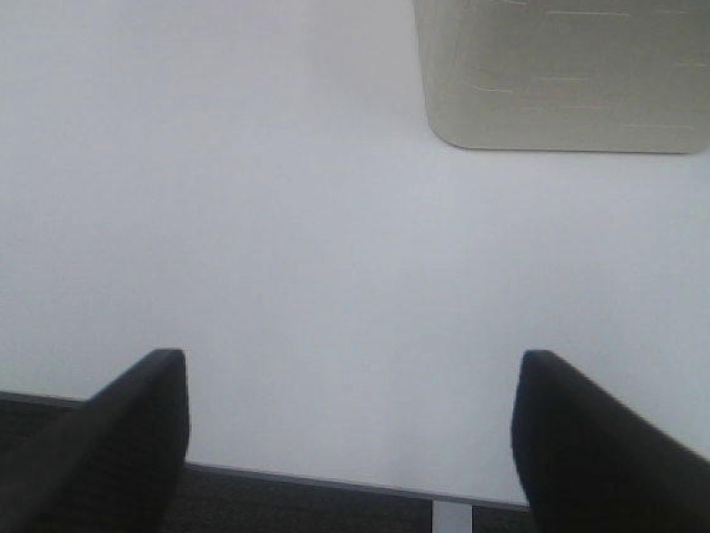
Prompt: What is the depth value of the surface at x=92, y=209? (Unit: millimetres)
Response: 407

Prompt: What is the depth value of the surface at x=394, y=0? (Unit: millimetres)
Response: 560

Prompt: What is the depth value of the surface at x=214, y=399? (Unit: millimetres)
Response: 342

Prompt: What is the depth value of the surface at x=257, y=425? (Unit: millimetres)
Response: 335

